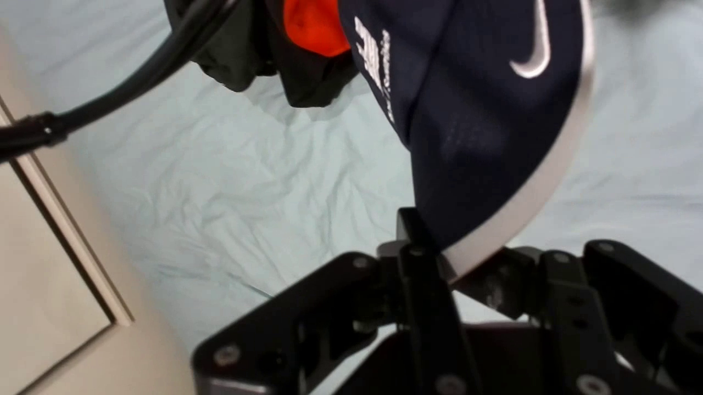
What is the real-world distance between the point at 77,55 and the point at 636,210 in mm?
1031

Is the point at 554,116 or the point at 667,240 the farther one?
the point at 667,240

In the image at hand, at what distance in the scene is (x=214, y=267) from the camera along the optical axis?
3.265ft

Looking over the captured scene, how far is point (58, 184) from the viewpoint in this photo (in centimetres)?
125.6

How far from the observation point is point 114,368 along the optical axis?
4.711 ft

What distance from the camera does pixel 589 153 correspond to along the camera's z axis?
481 millimetres

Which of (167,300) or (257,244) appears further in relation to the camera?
(167,300)

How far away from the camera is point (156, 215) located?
1017 millimetres

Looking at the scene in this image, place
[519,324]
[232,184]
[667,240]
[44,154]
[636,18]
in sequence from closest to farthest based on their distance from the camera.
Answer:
[519,324], [636,18], [667,240], [232,184], [44,154]

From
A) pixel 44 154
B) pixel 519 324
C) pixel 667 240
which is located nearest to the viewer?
pixel 519 324

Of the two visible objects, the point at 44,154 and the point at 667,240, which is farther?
the point at 44,154

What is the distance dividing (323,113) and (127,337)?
1.325 meters

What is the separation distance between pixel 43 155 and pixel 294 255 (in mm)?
920

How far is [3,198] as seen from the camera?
52.95 inches

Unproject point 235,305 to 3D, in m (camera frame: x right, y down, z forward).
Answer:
(-0.304, 0.275, 1.035)

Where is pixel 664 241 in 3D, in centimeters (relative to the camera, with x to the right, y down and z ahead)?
(37.4, 5.1, 48.6)

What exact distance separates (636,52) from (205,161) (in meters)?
0.726

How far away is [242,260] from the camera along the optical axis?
0.926 m

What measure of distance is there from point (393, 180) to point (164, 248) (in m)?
0.738

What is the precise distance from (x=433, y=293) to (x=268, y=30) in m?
0.504

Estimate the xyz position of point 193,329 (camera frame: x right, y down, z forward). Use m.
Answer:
(-0.489, 0.398, 1.226)

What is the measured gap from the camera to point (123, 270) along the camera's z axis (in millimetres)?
1320

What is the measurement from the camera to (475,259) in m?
0.123
